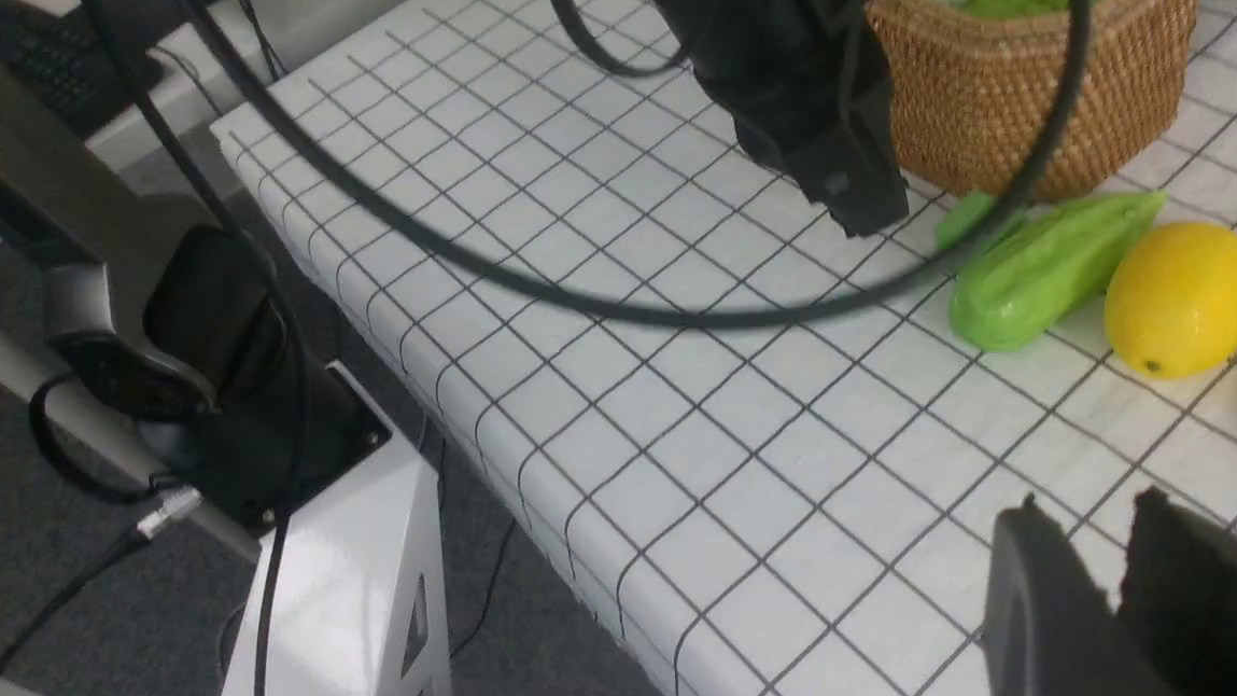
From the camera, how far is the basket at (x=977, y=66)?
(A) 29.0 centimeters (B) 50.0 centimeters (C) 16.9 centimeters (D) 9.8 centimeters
(B)
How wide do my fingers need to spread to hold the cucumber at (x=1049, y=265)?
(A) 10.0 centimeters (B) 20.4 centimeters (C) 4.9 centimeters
(C)
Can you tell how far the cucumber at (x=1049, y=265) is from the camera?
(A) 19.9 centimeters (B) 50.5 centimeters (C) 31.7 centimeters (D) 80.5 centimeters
(B)
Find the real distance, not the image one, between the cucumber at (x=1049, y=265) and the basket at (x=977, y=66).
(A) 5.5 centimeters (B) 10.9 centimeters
(B)
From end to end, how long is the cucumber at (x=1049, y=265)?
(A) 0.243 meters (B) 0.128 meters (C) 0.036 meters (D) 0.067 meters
(B)
